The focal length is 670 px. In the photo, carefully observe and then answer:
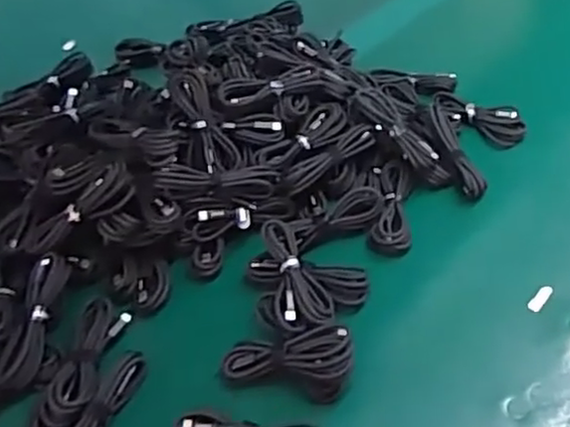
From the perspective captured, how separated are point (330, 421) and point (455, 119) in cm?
36.0

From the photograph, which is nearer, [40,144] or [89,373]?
[89,373]

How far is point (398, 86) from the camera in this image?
780 mm

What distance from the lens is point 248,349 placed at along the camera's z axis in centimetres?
57.2

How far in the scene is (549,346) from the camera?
54.9cm

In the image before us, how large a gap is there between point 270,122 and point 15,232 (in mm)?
247

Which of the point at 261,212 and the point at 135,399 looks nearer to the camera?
the point at 135,399

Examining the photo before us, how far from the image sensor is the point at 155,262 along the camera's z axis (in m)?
0.653

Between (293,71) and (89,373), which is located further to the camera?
(293,71)

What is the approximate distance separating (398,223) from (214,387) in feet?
0.713

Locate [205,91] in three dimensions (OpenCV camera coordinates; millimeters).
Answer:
(-72, -117, 656)

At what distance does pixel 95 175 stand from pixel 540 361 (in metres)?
0.420

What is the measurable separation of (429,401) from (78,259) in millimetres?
339

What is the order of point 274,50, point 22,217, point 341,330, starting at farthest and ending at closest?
point 274,50
point 22,217
point 341,330

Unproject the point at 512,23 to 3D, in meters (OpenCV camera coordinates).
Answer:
(0.568, -0.477, 1.585)

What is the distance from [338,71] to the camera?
2.463 ft

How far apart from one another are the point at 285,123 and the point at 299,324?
0.221 metres

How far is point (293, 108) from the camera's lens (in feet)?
2.287

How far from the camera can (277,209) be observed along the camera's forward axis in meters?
0.669

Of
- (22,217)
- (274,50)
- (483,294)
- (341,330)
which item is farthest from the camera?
(274,50)

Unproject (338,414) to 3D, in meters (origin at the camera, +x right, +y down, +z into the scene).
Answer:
(0.045, 0.155, 0.540)

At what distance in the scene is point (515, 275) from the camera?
611 millimetres

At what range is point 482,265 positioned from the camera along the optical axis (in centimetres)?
63.0
